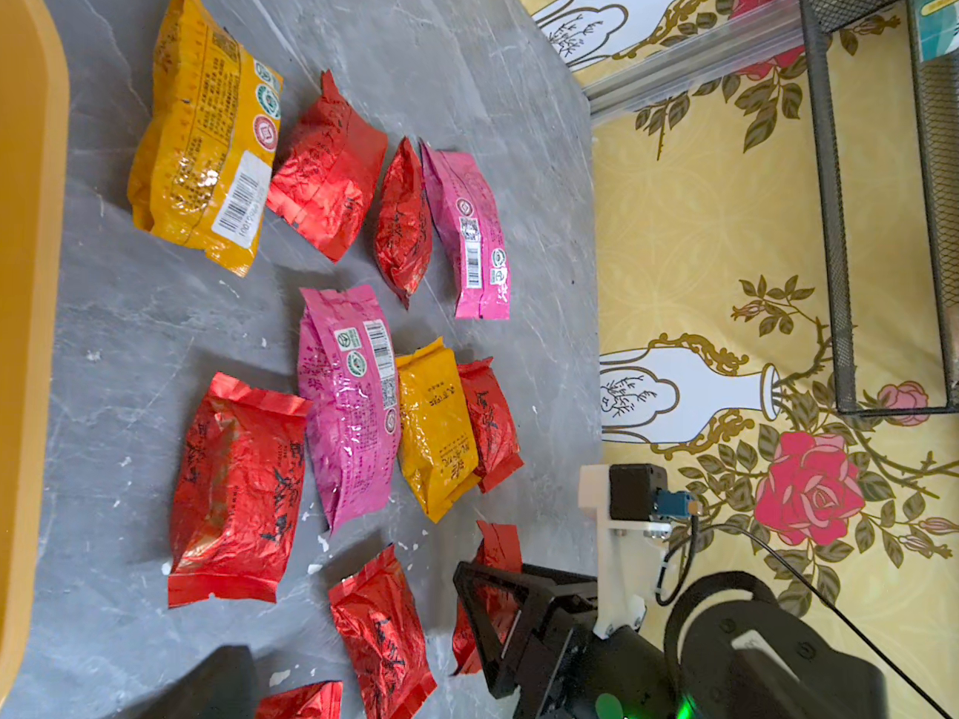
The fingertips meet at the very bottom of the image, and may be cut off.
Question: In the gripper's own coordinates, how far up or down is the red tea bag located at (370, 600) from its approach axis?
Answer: 5.9 inches down

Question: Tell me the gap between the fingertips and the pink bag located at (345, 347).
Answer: Approx. 8.3 inches

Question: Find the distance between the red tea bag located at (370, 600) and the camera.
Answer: Approx. 11.8 inches

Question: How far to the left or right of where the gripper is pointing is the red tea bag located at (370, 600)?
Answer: 2.6 inches left

